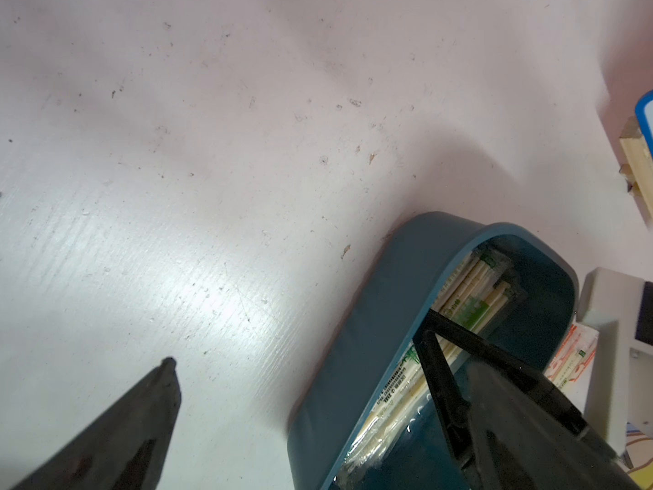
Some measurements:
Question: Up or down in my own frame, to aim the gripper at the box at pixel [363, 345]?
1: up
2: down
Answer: 2

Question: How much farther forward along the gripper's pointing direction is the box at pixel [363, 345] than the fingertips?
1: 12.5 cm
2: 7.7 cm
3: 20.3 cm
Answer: 2

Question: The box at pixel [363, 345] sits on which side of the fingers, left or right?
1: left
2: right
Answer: 2

